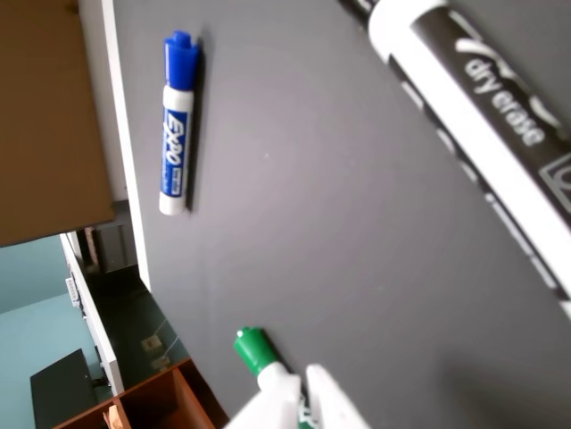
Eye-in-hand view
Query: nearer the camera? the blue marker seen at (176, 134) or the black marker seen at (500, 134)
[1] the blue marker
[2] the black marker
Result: 2
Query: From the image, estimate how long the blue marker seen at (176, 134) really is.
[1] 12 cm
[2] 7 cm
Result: 1
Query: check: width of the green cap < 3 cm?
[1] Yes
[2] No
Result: 1
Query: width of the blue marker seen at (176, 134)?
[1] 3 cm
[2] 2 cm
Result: 2
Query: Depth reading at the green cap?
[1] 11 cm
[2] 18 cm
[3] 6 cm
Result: 2
